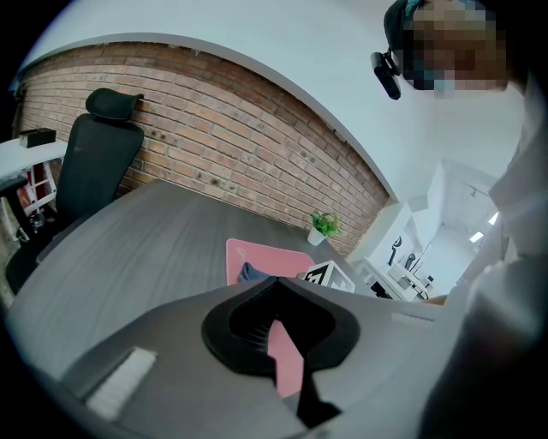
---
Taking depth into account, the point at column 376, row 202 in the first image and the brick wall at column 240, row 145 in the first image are 135.3cm apart.
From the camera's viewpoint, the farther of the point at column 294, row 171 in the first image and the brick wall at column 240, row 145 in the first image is the point at column 294, row 171 in the first image.
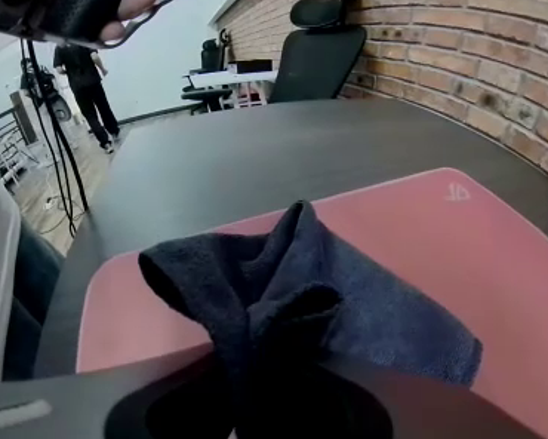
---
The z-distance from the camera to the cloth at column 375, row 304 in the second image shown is 12.9cm.
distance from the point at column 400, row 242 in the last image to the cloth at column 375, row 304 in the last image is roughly 7.0cm
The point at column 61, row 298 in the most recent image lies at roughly 12.8cm from the camera.
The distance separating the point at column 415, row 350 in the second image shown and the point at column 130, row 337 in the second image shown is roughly 17.9cm.
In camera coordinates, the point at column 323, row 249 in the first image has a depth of 78.8cm.
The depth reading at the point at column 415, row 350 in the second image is 11.7cm.
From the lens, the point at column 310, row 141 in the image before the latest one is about 68.8cm away.
